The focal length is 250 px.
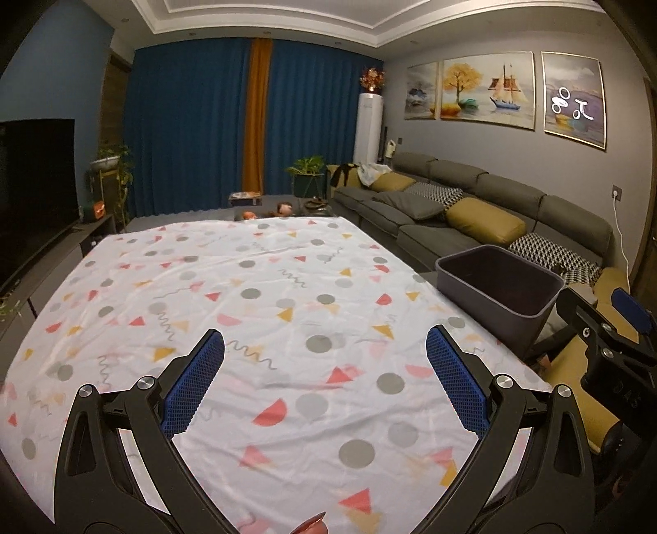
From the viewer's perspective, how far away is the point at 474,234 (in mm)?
1596

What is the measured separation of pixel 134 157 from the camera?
91.55 inches

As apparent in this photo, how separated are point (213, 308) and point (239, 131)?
313.9cm

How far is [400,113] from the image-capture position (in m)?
2.88

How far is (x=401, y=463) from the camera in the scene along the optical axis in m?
0.16

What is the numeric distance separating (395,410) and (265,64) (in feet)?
11.99

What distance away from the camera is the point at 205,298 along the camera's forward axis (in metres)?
0.36

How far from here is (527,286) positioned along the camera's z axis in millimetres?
420

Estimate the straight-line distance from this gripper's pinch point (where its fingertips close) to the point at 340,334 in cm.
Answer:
19.9

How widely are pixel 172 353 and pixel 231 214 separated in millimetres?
2852

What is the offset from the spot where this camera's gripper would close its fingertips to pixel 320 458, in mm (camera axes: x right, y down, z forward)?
(-5, 135, 36)

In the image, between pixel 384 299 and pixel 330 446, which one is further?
pixel 384 299

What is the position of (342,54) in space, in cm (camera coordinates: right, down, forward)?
(24.6, -300.4, 269.9)

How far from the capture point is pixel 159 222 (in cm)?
250.2

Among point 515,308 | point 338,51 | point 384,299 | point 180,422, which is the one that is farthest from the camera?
point 338,51

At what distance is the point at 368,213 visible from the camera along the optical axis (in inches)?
83.55

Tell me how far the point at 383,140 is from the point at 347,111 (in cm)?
69.3

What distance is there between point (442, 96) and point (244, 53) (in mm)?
2532

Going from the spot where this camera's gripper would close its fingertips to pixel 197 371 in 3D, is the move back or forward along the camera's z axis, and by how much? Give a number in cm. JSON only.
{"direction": "back", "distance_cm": 5.1}

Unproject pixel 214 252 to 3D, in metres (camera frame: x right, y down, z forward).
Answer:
(-0.240, -0.020, 0.504)

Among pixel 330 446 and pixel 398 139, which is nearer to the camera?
pixel 330 446

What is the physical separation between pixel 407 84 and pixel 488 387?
3660mm

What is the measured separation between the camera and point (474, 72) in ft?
5.37

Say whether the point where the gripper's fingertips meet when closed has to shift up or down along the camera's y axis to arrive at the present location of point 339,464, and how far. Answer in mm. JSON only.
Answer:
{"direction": "down", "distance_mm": 138}

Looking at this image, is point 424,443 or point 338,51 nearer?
point 424,443

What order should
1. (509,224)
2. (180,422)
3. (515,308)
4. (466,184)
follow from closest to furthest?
1. (180,422)
2. (515,308)
3. (509,224)
4. (466,184)

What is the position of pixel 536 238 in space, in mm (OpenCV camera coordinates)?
(1377, -155, 1202)
